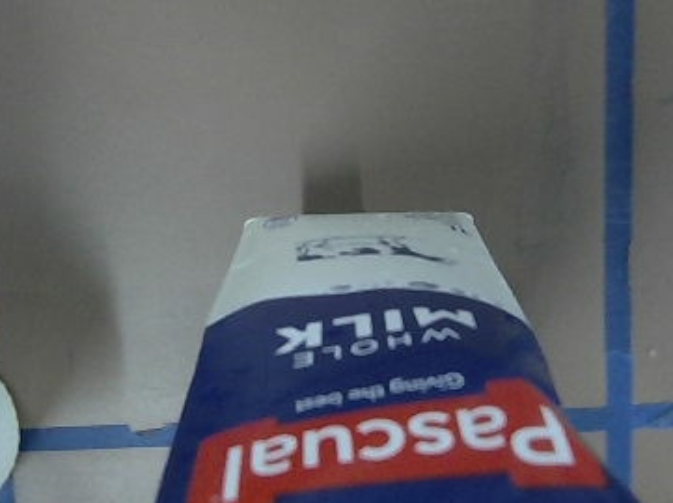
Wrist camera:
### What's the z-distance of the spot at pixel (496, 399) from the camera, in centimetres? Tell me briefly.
The spot at pixel (496, 399) sits 15.0 cm from the camera.

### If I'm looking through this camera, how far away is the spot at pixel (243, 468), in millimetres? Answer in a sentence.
The range from the camera to the spot at pixel (243, 468) is 139 mm.

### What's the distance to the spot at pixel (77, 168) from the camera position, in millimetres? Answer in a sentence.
The spot at pixel (77, 168) lies at roughly 322 mm from the camera.

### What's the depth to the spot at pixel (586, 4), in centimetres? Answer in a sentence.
The range from the camera to the spot at pixel (586, 4) is 30.7 cm.

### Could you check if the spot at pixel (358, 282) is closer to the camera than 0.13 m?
No

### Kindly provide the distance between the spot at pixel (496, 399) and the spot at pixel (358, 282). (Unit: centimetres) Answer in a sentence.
The 3D distance between the spot at pixel (496, 399) and the spot at pixel (358, 282) comes to 6.5 cm.

